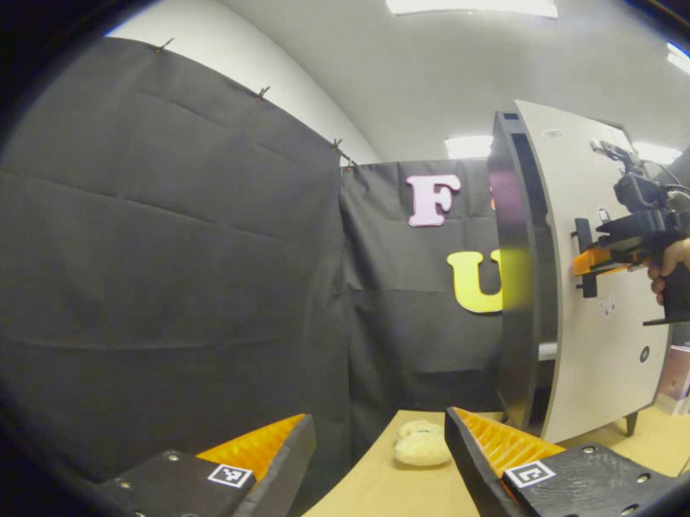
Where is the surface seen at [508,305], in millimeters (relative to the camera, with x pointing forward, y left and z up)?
(574, -396, -129)

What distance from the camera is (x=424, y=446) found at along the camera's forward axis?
1.380 ft

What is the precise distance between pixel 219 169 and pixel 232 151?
0.093 m

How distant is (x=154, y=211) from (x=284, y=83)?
1.387 meters

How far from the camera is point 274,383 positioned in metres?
0.702

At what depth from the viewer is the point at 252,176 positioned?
0.782 metres

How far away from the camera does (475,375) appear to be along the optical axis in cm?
82.3

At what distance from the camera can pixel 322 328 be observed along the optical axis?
36.73 inches

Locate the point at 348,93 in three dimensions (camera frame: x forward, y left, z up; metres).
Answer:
(1.873, 0.020, 1.541)

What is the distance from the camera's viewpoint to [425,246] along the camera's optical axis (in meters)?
1.100

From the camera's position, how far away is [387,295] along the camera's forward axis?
1030 mm

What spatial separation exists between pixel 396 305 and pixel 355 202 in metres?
0.548

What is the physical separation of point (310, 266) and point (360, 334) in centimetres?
35.1

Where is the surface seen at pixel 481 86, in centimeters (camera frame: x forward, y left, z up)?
(156.4, -100.9, 158.7)

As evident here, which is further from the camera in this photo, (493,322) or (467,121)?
(467,121)

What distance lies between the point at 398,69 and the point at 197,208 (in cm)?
186.7

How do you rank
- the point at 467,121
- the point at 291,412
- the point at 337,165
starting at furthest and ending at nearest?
1. the point at 467,121
2. the point at 337,165
3. the point at 291,412

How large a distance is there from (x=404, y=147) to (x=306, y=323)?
2550 millimetres

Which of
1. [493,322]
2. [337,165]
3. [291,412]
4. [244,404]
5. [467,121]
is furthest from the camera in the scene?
[467,121]

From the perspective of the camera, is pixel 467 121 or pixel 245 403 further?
pixel 467 121

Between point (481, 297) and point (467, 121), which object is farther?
point (467, 121)

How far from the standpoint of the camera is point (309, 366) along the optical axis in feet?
2.754

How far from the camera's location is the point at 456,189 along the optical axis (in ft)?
3.868
